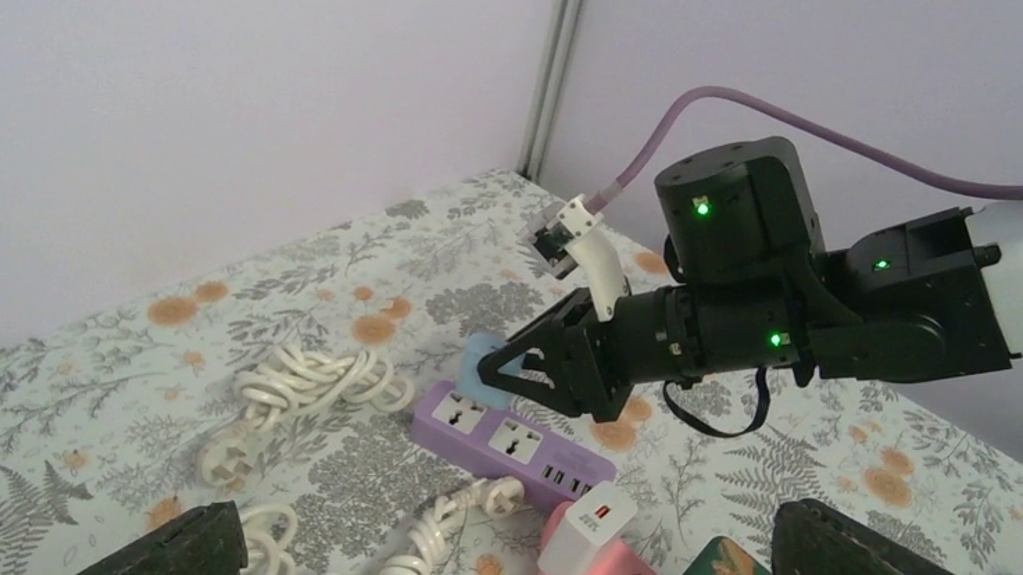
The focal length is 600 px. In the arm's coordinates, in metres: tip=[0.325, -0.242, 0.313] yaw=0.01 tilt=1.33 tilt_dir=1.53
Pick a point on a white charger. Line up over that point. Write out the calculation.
White charger: at (601, 513)
Going straight down, the gripper lands: below the picture
Offset right in the picture ≈ 0.101 m
Offset up in the picture ≈ 0.154 m
Picture right, in the arm's axes = (cos(yaw), sin(yaw)) = (cos(0.01), sin(0.01)) = (1.000, 0.010)
Picture up, in the arm's axes = (-sin(yaw), cos(yaw)) = (-0.010, 1.000)
Move = offset right * picture right + offset up * picture up = 0.101 * (1.000, 0.010) + 0.154 * (-0.010, 1.000) = (0.099, 0.155) m
Goal = tip + move = (0.325, -0.242) + (0.099, 0.155) = (0.424, -0.087) m
Distance to move = sqrt(0.099^2 + 0.155^2) = 0.184 m
Lined up before the move (within 0.02 m)? 0.184 >= 0.02, so no
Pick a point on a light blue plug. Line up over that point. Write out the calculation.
Light blue plug: at (483, 343)
Going straight down, the gripper lands: below the picture
Offset right in the picture ≈ 0.026 m
Offset up in the picture ≈ 0.282 m
Picture right, in the arm's axes = (cos(yaw), sin(yaw)) = (cos(0.01), sin(0.01)) = (1.000, 0.010)
Picture up, in the arm's axes = (-sin(yaw), cos(yaw)) = (-0.010, 1.000)
Move = offset right * picture right + offset up * picture up = 0.026 * (1.000, 0.010) + 0.282 * (-0.010, 1.000) = (0.023, 0.282) m
Goal = tip + move = (0.325, -0.242) + (0.023, 0.282) = (0.348, 0.040) m
Distance to move = sqrt(0.023^2 + 0.282^2) = 0.283 m
Lined up before the move (within 0.02 m)? 0.283 >= 0.02, so no
